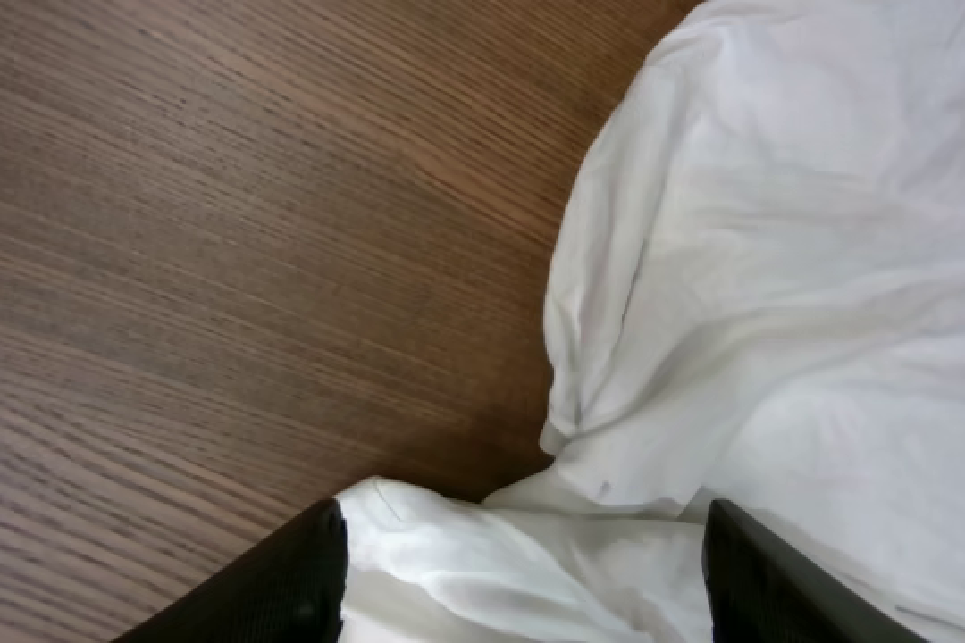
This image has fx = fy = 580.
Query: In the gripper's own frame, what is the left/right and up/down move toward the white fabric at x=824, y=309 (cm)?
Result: right by 11.9 / down by 2.6
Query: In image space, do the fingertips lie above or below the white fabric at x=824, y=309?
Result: below
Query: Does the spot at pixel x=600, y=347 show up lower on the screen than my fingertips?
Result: no
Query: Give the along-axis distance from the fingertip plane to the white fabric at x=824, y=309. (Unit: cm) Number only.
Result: 14.1
